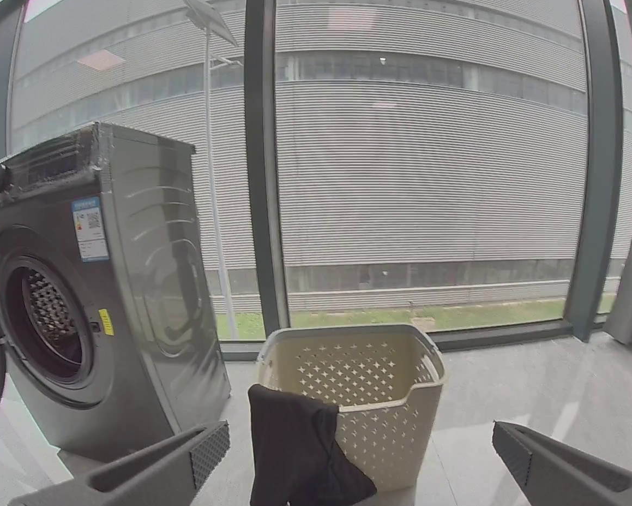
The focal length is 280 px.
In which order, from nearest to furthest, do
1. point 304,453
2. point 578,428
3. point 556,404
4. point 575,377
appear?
point 304,453 → point 578,428 → point 556,404 → point 575,377

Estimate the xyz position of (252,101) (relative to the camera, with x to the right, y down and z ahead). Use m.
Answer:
(-0.212, -0.486, 0.862)

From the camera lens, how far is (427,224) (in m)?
1.059

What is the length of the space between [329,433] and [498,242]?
1056mm

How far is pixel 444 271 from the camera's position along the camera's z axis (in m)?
1.104

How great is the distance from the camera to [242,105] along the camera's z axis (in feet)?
3.267

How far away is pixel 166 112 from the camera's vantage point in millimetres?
1007

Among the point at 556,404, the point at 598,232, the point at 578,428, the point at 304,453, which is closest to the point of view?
the point at 304,453

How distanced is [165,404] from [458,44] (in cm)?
149.9

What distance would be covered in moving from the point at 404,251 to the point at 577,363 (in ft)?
3.042

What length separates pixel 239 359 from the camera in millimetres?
1159

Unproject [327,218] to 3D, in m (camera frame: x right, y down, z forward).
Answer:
(0.042, -0.130, 1.071)

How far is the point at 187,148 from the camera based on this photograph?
2.479ft

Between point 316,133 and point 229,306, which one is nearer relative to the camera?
point 316,133

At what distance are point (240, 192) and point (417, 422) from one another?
36.91 inches

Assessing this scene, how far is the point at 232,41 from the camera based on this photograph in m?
0.951

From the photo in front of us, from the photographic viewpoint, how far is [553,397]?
2.308 feet

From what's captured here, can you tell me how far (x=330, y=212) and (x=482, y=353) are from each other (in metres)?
0.885

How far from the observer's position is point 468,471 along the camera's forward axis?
1.747 ft

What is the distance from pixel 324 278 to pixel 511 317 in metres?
0.927

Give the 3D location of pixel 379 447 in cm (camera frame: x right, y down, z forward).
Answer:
(11.9, 38.7, 47.7)

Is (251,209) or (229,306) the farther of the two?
(229,306)

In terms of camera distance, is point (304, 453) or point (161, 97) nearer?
point (304, 453)
